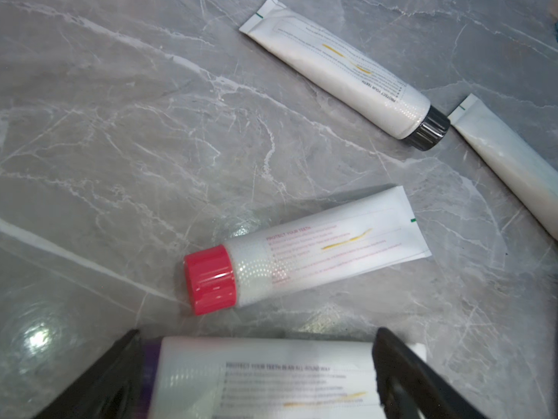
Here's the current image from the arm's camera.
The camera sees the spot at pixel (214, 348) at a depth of 0.12 meters.
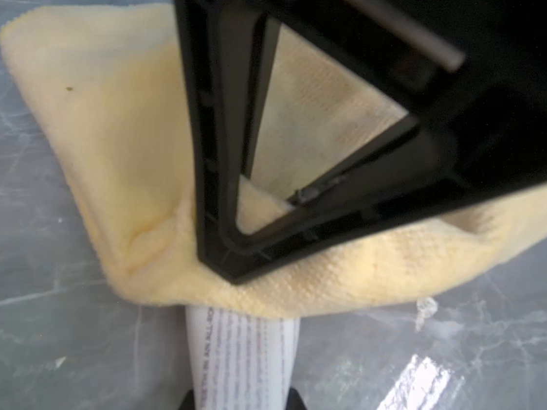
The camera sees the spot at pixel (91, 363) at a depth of 0.09 meters.
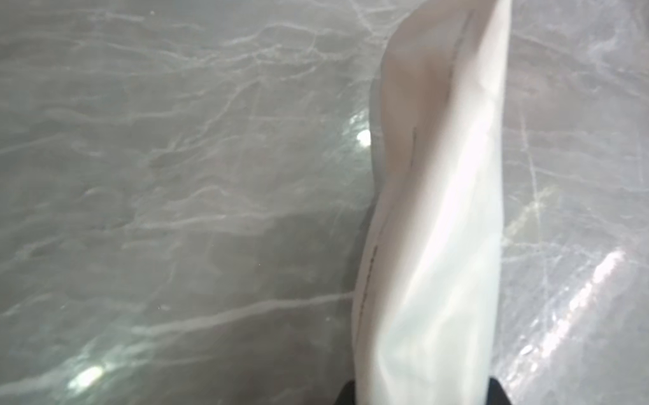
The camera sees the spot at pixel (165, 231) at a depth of 0.12 meters.
